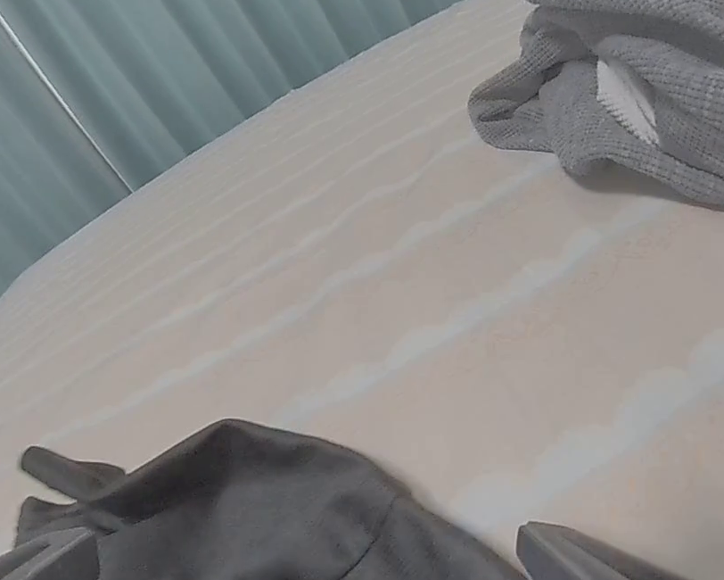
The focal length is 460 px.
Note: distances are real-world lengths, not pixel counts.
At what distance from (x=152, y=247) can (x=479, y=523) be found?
491 mm

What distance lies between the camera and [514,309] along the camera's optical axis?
7.28 inches

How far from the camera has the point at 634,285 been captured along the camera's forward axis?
165 mm

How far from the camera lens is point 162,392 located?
0.255m

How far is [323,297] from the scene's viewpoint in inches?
10.10

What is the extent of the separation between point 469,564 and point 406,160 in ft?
0.980

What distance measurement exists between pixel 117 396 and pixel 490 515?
253 mm

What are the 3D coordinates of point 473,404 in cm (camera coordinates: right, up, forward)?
(3.9, -4.0, 15.9)

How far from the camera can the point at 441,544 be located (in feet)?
0.361

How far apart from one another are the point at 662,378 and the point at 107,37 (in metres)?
1.482

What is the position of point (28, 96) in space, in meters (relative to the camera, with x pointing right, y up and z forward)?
(-1.030, 0.625, 1.161)

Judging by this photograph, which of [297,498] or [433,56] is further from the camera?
[433,56]

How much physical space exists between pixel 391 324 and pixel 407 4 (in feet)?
4.365

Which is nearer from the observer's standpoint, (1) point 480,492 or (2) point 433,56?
(1) point 480,492

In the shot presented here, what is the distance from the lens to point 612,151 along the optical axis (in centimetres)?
19.1

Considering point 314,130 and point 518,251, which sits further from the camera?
point 314,130

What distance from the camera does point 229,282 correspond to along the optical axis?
0.330 m

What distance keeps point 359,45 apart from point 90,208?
1.020 metres

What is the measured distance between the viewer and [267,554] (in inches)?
4.80

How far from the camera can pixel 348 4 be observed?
1.204 metres

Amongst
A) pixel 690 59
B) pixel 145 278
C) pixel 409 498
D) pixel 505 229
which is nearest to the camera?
pixel 409 498

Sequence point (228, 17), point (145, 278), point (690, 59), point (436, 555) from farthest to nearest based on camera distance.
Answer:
point (228, 17) → point (145, 278) → point (690, 59) → point (436, 555)

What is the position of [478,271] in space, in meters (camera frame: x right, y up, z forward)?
(0.054, 0.008, 0.214)
